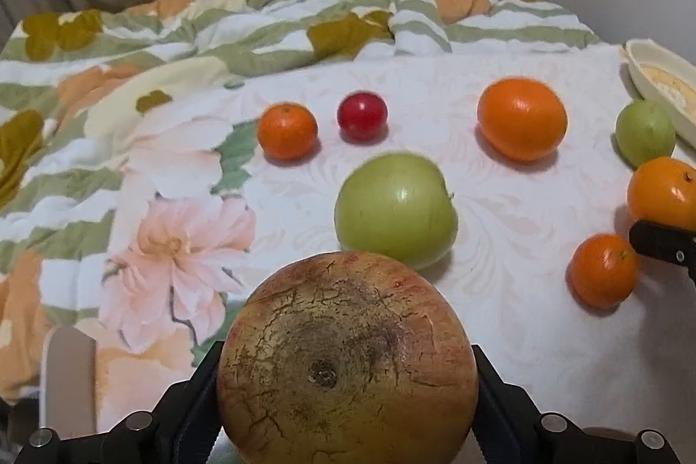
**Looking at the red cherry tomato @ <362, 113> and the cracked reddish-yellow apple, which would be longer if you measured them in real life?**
The cracked reddish-yellow apple.

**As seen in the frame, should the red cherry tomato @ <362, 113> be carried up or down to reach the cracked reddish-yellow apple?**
Down.

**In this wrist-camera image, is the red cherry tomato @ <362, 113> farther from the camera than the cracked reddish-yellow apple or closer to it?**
Farther.

